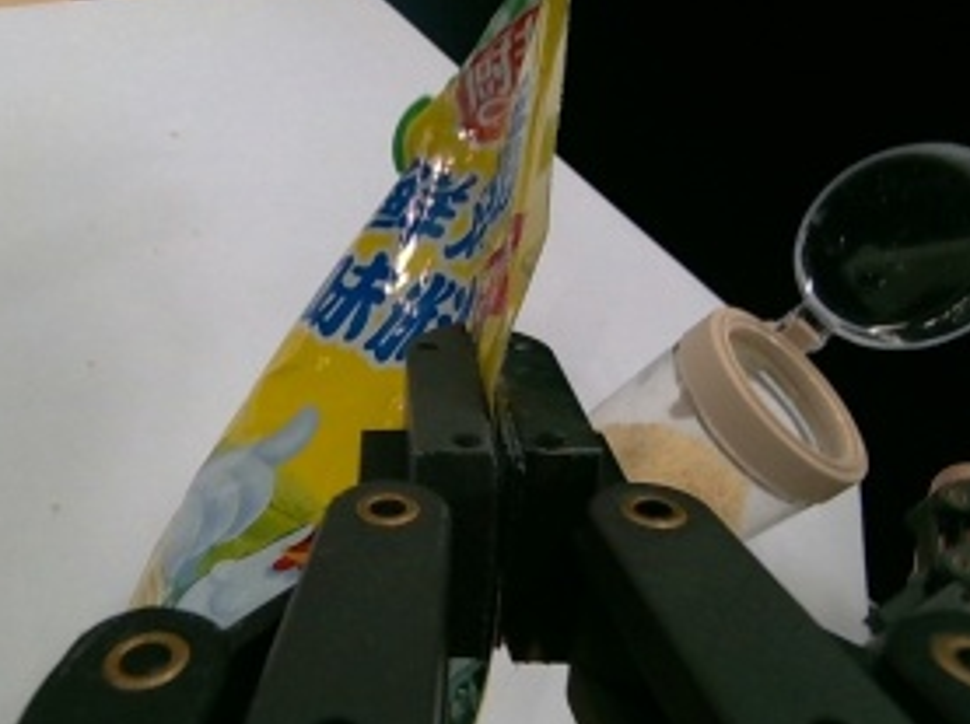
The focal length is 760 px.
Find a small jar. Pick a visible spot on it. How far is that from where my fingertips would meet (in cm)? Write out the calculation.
Where the fingertips would meet: pixel (463, 395), depth ≈ 11.2 cm
Small jar: pixel (726, 424), depth ≈ 26.4 cm
Forward = object depth - fingertip depth = 26.4 - 11.2 = 15.2 cm
Right of the fingertips ≈ 10.5 cm
Down from the fingertips ≈ 1.3 cm
Distance = √(forward² + right² + down²) = √(15.2² + 10.5² + 1.3²) = 18.5 cm
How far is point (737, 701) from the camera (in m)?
0.051
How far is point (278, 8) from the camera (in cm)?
45.8
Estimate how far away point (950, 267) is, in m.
0.297
